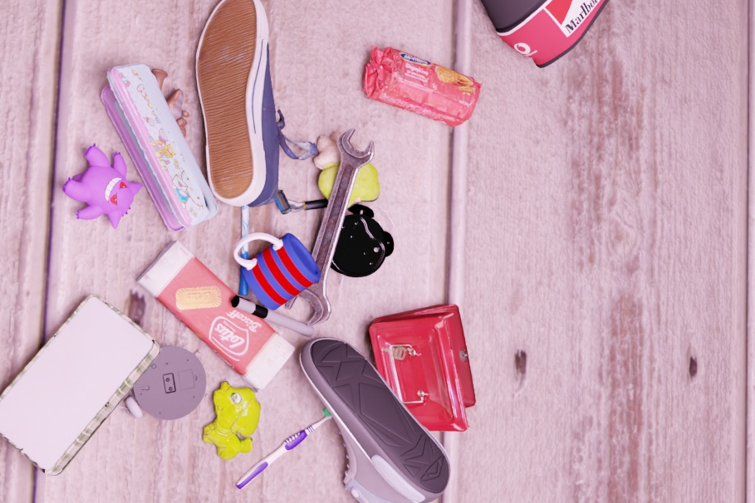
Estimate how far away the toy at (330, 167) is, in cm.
106.8
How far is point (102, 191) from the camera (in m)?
0.943
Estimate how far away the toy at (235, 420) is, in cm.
101.6
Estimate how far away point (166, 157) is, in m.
0.910
